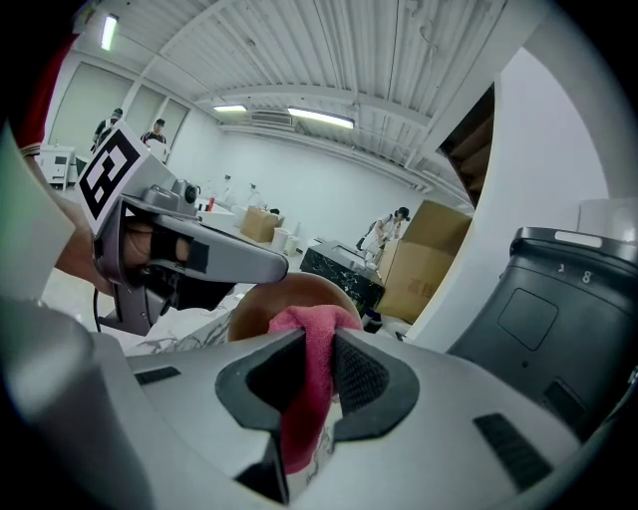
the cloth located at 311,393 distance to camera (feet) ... 0.3
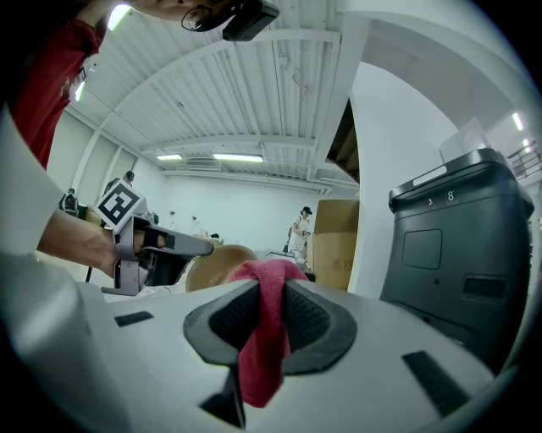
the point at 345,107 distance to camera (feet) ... 4.3
